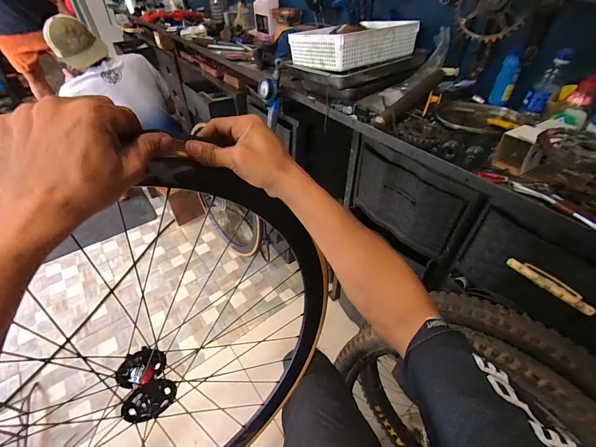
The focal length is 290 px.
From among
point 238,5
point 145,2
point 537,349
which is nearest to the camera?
point 537,349

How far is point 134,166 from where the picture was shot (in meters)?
0.252

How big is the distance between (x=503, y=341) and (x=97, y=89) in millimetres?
1673

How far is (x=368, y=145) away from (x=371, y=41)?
0.282 m

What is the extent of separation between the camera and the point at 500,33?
1.858 feet

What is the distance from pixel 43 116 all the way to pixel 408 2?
1.071 m

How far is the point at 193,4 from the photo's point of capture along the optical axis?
1.923m

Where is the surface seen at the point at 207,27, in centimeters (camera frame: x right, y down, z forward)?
(-44.4, -96.2, 142.3)

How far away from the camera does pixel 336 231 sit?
349mm

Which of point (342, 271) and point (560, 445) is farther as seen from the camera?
point (342, 271)

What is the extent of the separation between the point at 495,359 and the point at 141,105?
1.636 meters

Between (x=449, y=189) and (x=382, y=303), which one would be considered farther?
(x=449, y=189)

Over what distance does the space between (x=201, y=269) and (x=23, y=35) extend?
6.452ft

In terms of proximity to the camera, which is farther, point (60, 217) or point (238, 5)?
point (238, 5)

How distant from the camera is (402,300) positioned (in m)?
0.336

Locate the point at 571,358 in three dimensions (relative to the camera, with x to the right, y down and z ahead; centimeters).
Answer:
(47.8, 23.6, 50.6)

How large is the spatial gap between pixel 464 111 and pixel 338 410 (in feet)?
2.569

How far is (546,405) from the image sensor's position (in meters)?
0.507

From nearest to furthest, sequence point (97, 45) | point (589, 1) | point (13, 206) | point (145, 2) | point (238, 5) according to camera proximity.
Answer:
point (13, 206) → point (589, 1) → point (97, 45) → point (238, 5) → point (145, 2)

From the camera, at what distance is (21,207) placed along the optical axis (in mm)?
200

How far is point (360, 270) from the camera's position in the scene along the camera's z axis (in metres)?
0.352

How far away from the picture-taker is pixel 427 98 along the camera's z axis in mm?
824

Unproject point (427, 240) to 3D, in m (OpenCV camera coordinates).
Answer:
(0.332, 0.042, 0.740)
